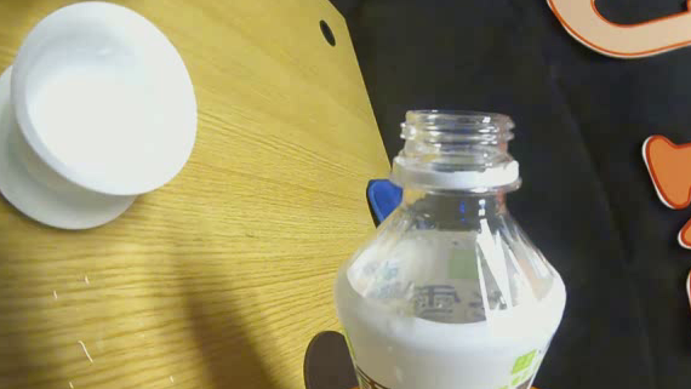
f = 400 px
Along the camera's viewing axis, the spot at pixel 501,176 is 79 mm out.
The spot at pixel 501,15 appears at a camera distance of 546 mm.
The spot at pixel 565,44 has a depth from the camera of 496 mm.
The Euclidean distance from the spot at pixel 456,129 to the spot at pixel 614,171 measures 496 mm.
